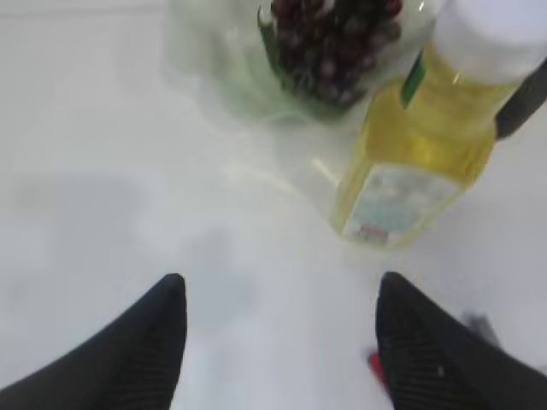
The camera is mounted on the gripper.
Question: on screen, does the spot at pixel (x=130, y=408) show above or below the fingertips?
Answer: below

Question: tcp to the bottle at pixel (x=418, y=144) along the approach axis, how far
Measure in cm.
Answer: 9.0 cm

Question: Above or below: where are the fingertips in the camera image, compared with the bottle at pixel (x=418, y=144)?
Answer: below

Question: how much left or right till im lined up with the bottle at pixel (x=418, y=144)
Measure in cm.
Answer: right 6.4 cm

